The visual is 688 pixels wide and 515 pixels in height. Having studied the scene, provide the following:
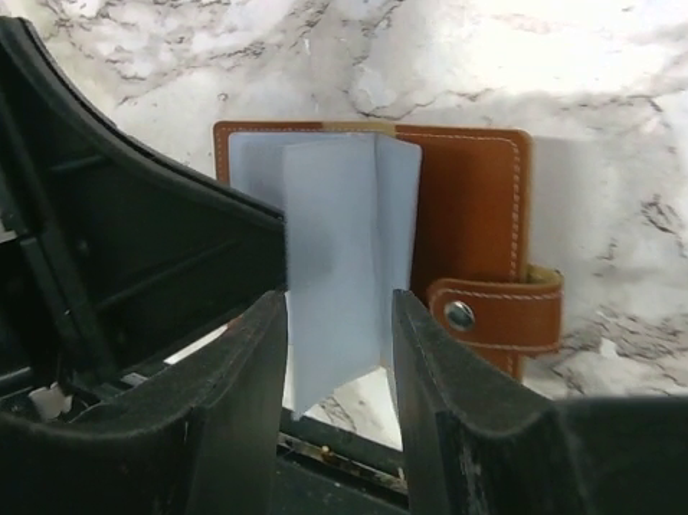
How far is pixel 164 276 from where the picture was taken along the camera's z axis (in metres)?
0.17

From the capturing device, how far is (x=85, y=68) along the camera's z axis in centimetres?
30.0

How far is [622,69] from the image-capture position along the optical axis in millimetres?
175

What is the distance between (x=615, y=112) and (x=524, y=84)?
0.03m

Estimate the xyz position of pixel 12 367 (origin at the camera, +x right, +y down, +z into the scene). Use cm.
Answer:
(-8.2, 2.7, 14.3)

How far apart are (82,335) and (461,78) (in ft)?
0.49

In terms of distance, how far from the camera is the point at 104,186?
157 mm

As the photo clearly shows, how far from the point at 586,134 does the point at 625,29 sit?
0.03m

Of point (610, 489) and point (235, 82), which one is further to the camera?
point (235, 82)

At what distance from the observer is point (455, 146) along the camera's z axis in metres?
0.18

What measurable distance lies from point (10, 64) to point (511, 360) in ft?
0.51

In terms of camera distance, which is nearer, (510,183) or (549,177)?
(510,183)

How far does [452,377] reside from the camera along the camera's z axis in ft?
0.29

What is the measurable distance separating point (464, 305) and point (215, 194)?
8.2 cm

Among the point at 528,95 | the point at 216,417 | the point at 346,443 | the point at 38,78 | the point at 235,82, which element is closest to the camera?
the point at 216,417

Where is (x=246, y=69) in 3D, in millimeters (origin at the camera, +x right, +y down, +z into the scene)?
(-43, -83, 248)

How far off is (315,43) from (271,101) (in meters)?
0.03

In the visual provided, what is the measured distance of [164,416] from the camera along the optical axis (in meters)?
0.07

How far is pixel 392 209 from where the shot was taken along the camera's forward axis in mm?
185

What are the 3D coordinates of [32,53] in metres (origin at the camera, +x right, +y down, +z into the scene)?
(-0.076, -0.049, 0.136)

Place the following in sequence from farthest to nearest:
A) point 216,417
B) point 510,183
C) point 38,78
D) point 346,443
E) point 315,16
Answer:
point 346,443
point 315,16
point 510,183
point 38,78
point 216,417

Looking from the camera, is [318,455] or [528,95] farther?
[318,455]

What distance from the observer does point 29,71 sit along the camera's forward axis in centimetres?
13.3
